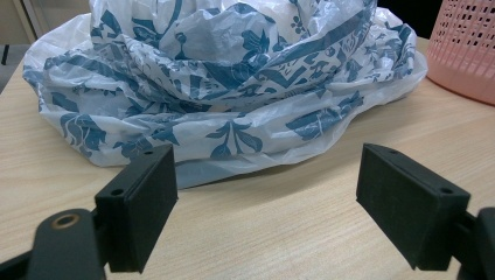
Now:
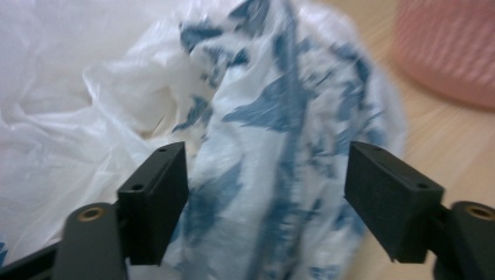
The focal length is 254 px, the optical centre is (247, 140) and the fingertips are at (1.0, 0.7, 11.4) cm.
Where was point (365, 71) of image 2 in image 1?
[407, 33]
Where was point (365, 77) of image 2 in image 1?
[406, 39]
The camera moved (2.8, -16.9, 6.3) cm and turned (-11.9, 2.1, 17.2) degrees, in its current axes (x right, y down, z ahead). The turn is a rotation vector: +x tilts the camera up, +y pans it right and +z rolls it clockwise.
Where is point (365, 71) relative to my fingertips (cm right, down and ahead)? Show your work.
Match in image 1: (407, 33)
Lens distortion: small
Corrected for the turn = (407, 33) rotated by (11.9, -2.1, -17.2) degrees = (364, -81)
Disparity in y = -81 - 71 = -152 px
Pixels from centre = -81 - 140 = -221 px
Depth = (focal length · move down - pixels from centre · move ahead) / disparity = (254 · (-16.9) - (-221) · 6.3) / (-152) = (-4292.6 - (-1392.3)) / (-152) = -2900.3 / (-152) = 19.1 cm
Right of the camera = (x - centre x) · depth / focal length = (365 - 247) · 19.1 / 254 = 8.9 cm
Down from the camera = (y - centre y) · depth / focal length = (71 - 140) · 19.1 / 254 = -5.2 cm
Offset = (right, down, depth) - fingertips = (8.9, -5.2, 19.1) - (1.0, 0.7, 11.4) = (7.9, -5.9, 7.7) cm
Would closing now pinch that exact spot? no
